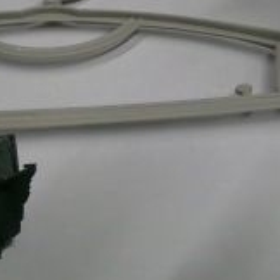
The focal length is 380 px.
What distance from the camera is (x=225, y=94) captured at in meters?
0.231

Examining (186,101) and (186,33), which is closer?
(186,101)

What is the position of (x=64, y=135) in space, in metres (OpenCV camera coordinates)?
(-0.041, -0.003, 0.208)

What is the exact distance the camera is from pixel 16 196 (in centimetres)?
8.7

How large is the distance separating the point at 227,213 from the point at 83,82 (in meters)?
0.118

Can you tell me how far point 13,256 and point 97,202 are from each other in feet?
0.141

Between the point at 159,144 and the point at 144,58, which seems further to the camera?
the point at 144,58

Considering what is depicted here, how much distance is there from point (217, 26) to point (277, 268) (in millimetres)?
172

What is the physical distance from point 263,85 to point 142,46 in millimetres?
86

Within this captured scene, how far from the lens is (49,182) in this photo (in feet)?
0.623

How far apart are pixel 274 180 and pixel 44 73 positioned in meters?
0.152

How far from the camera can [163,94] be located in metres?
0.230

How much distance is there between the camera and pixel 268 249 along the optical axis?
0.557ft

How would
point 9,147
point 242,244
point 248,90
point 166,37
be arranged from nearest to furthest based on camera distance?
1. point 9,147
2. point 242,244
3. point 248,90
4. point 166,37

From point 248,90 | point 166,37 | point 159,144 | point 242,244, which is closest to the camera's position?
point 242,244

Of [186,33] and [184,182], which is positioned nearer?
[184,182]

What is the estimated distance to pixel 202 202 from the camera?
184 millimetres

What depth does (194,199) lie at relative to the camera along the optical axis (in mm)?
185

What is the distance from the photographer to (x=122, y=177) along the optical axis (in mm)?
192

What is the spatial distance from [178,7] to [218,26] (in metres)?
0.041

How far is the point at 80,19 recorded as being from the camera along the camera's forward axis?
0.880 feet

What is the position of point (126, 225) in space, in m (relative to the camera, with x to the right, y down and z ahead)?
(-0.006, 0.039, 0.176)

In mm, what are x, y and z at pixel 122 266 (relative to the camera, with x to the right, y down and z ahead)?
(-7, 55, 165)
